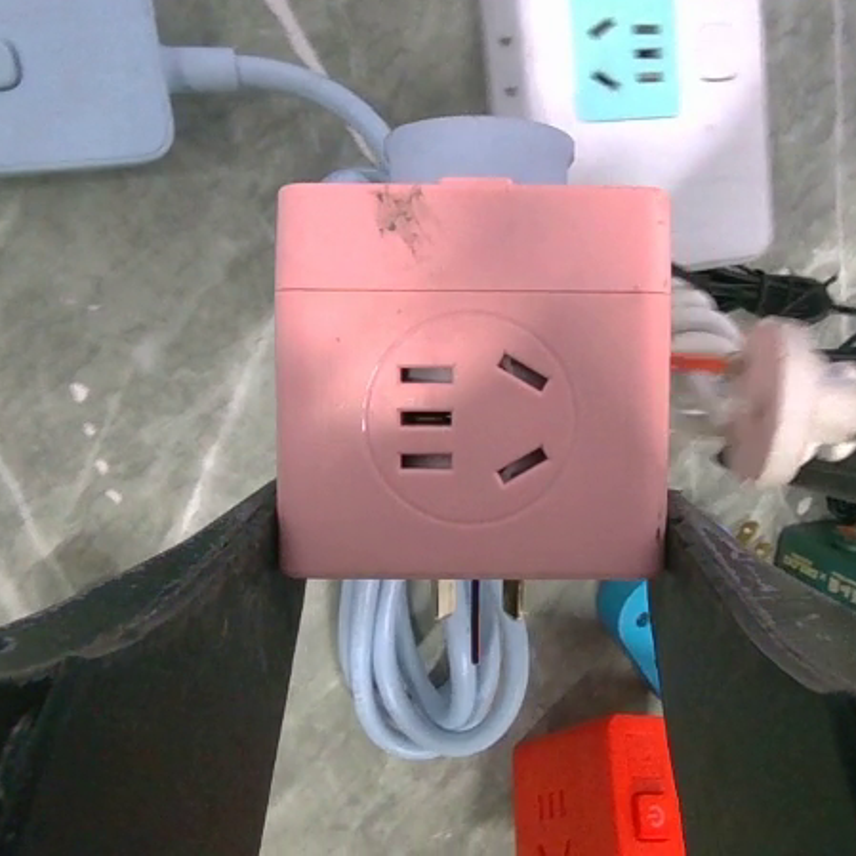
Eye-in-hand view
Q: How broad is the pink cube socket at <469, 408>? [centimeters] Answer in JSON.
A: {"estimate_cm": 5.7}
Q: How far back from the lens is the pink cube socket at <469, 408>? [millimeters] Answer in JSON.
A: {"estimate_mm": 119}
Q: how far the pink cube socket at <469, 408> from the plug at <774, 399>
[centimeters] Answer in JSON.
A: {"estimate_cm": 5.3}
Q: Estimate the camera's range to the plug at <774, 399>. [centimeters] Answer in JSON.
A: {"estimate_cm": 13.7}
